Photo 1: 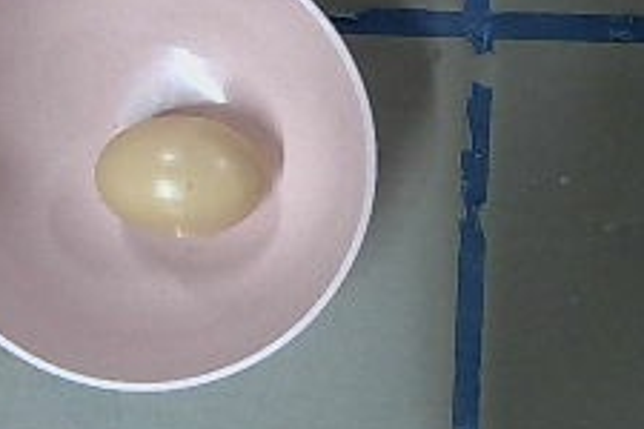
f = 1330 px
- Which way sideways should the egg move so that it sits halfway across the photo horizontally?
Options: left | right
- right
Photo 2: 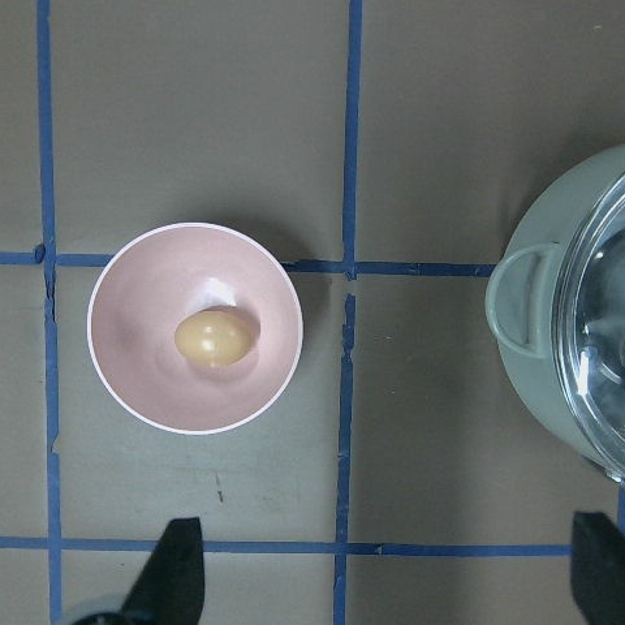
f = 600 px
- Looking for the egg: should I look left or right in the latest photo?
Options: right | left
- left
